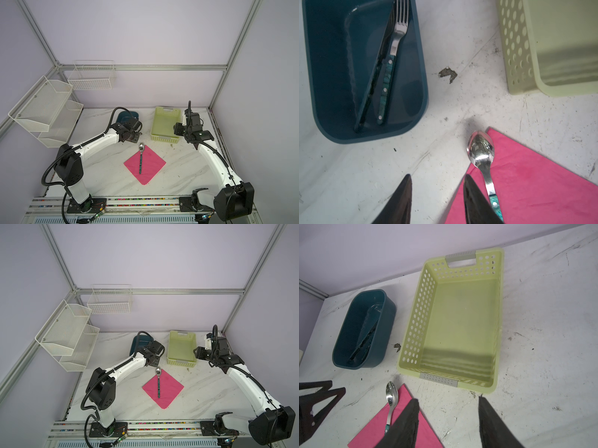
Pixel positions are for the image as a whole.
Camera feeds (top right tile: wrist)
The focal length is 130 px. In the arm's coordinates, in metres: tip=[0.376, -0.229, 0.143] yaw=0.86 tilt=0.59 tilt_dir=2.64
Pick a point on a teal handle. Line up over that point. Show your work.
Teal handle: pixel (388, 71)
Where the gripper would land: (447, 150)
Gap right in the image ≈ -0.100 m
Gap up in the image ≈ 0.127 m
Image right, in the arm's axes = (cos(yaw), sin(yaw)) = (cos(0.86), sin(0.86)) = (0.652, 0.758)
Image up, in the arm's axes = (-sin(yaw), cos(yaw)) = (-0.758, 0.652)
Move = gap right × image right + gap up × image up = -0.100 × (0.652, 0.758) + 0.127 × (-0.758, 0.652) = (-0.161, 0.007) m
Target = tip + move = (0.376, -0.229) + (-0.161, 0.007) = (0.215, -0.222) m
Distance to move = √((-0.161)² + 0.007²) = 0.161 m
Lined up already (within 0.02 m)? 0.161 ≥ 0.02, so no
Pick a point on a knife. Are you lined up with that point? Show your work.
Knife: pixel (371, 83)
Where the gripper would land: (447, 150)
Gap right in the image ≈ -0.122 m
Gap up in the image ≈ 0.105 m
Image right, in the arm's axes = (cos(yaw), sin(yaw)) = (cos(0.86), sin(0.86)) = (0.652, 0.758)
Image up, in the arm's axes = (-sin(yaw), cos(yaw)) = (-0.758, 0.652)
Move = gap right × image right + gap up × image up = -0.122 × (0.652, 0.758) + 0.105 × (-0.758, 0.652) = (-0.159, -0.024) m
Target = tip + move = (0.376, -0.229) + (-0.159, -0.024) = (0.217, -0.253) m
Distance to move = √((-0.159)² + (-0.024)²) = 0.161 m
Lined up (within 0.02 m)? 0.161 ≥ 0.02, so no
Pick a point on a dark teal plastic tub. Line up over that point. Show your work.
Dark teal plastic tub: pixel (326, 81)
Where the gripper would land: (447, 150)
Gap right in the image ≈ -0.186 m
Gap up in the image ≈ 0.105 m
Image right, in the arm's axes = (cos(yaw), sin(yaw)) = (cos(0.86), sin(0.86)) = (0.652, 0.758)
Image up, in the arm's axes = (-sin(yaw), cos(yaw)) = (-0.758, 0.652)
Move = gap right × image right + gap up × image up = -0.186 × (0.652, 0.758) + 0.105 × (-0.758, 0.652) = (-0.201, -0.073) m
Target = tip + move = (0.376, -0.229) + (-0.201, -0.073) = (0.175, -0.302) m
Distance to move = √((-0.201)² + (-0.073)²) = 0.214 m
Lined up already (within 0.02 m)? 0.214 ≥ 0.02, so no
